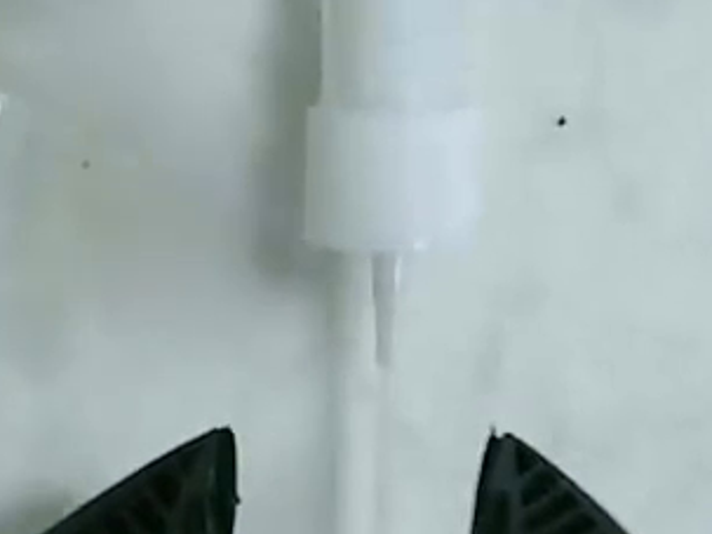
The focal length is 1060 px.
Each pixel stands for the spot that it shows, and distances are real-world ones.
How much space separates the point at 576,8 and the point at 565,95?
0.011 meters

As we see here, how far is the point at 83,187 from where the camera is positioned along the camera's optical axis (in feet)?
0.494

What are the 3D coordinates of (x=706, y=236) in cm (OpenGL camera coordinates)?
(5.0, 0.4, -15.5)

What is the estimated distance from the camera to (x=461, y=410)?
0.528ft

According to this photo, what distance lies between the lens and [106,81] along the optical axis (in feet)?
0.483

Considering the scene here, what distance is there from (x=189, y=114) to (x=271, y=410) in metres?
0.046

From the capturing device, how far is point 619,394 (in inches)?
6.33

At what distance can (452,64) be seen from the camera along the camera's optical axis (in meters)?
0.148

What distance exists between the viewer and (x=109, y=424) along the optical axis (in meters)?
0.160

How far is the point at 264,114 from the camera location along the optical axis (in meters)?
0.149

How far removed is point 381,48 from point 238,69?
0.78 inches

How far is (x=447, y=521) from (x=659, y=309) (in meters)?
0.046

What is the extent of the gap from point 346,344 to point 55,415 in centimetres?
4.6

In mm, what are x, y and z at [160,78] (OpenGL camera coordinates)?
(-27, 26, -147)

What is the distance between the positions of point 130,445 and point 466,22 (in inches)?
3.12

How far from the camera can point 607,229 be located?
0.155m

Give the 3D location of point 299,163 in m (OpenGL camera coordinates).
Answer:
(-0.008, 0.015, -0.151)

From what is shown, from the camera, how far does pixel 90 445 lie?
0.526 feet
